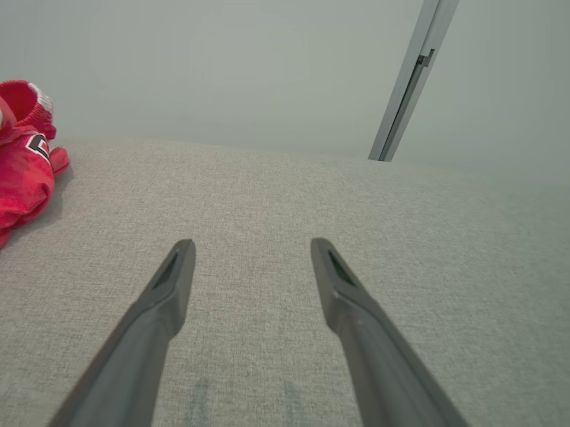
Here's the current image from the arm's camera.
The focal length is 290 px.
1. which is nearer, the spot at pixel 256,203 or the spot at pixel 412,330
Return JSON.
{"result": "spot at pixel 412,330"}
2. which is nearer, the spot at pixel 34,102 or the spot at pixel 249,303
Return JSON.
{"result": "spot at pixel 249,303"}
3. which is nearer, the spot at pixel 494,308 or the spot at pixel 3,367
Return JSON.
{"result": "spot at pixel 3,367"}
